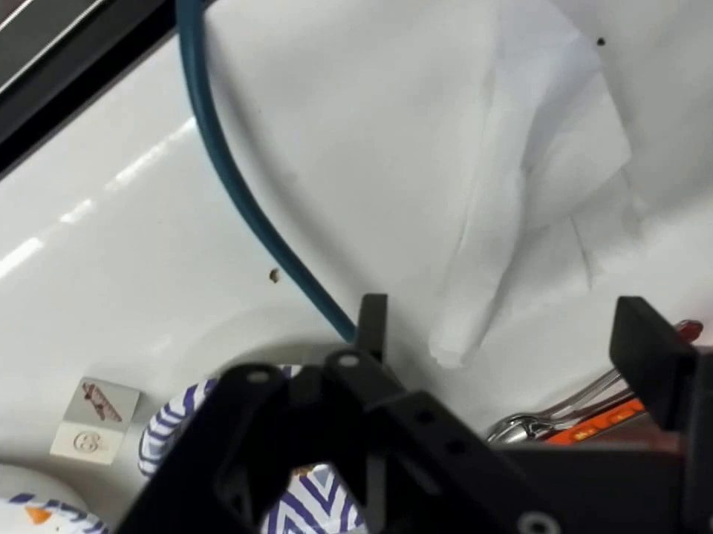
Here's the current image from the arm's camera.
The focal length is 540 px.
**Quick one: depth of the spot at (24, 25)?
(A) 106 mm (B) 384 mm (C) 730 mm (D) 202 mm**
(D)

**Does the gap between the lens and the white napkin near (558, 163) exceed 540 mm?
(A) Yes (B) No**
(B)

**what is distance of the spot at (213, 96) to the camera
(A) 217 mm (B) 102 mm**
(A)

